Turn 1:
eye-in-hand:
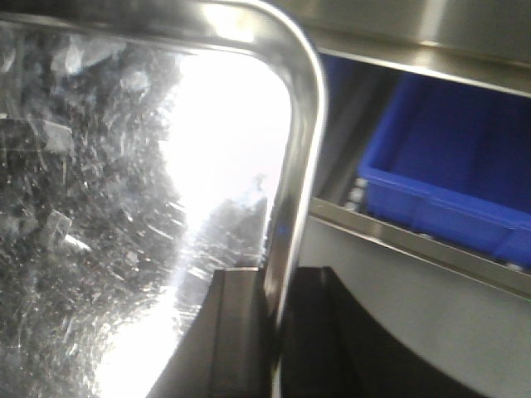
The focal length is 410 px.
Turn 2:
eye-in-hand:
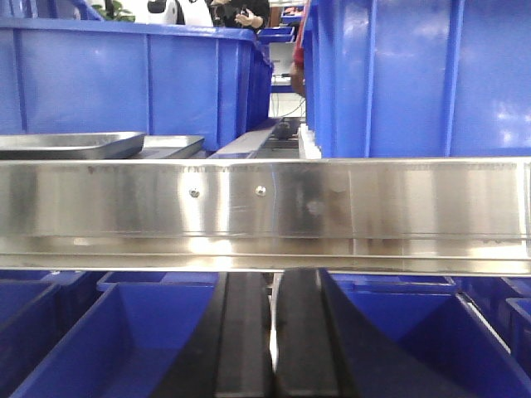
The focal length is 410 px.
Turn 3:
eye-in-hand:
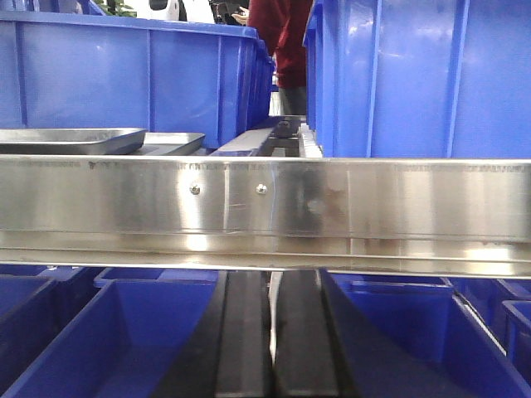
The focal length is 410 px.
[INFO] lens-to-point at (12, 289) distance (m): 0.86
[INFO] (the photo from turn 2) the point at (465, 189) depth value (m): 0.31
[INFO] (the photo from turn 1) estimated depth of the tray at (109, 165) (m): 0.17
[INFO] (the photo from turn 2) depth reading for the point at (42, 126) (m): 0.60
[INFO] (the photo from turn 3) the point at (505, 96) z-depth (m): 0.35
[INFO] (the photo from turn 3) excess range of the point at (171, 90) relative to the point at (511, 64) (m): 0.26
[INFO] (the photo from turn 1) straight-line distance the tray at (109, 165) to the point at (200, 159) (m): 0.04
